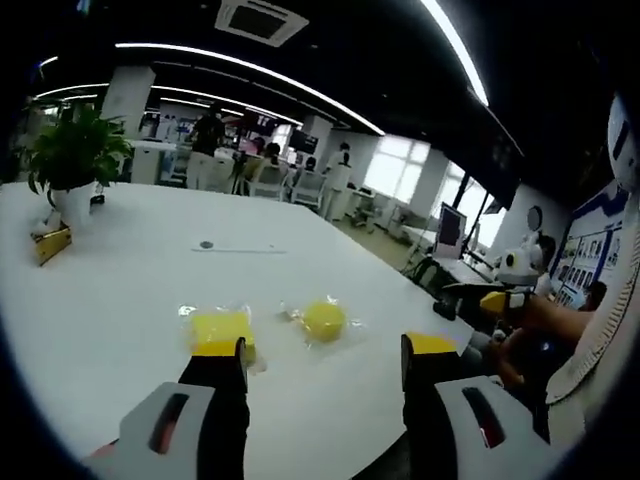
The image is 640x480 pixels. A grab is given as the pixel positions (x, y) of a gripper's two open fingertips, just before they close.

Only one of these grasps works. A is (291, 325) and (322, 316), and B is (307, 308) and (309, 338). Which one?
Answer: B

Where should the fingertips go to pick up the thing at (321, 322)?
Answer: [[301, 314], [343, 333]]

